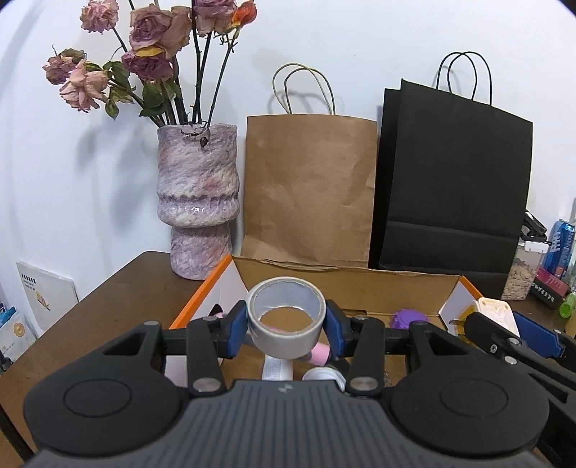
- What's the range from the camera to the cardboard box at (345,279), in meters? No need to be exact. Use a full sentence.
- The cardboard box at (345,279) appears at a camera distance of 0.34 m.
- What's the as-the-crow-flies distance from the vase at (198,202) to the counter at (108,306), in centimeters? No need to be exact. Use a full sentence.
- The Euclidean distance from the vase at (198,202) to the counter at (108,306) measures 20 cm.
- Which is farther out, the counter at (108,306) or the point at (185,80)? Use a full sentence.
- Between the point at (185,80) and the counter at (108,306), the one that lies farther from the camera is the point at (185,80).
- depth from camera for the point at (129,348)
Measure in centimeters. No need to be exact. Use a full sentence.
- In camera coordinates, the point at (129,348) has a depth of 8 cm.
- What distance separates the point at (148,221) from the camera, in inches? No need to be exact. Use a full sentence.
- In camera coordinates, the point at (148,221) has a depth of 20 in.
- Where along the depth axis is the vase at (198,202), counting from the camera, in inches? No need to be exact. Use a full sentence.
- Relative to the camera, the vase at (198,202) sits at a depth of 14 in.
